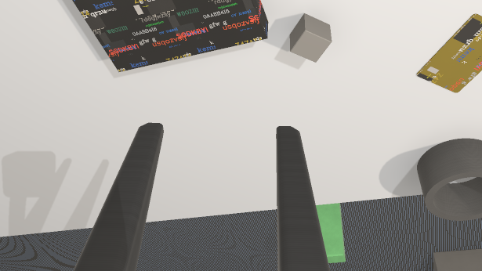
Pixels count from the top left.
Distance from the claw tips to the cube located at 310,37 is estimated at 13 in.
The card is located 16 in from the end effector's fingertips.
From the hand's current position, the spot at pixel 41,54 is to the left.
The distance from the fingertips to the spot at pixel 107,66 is 16 in.
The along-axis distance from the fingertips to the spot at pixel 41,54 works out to 12 in.
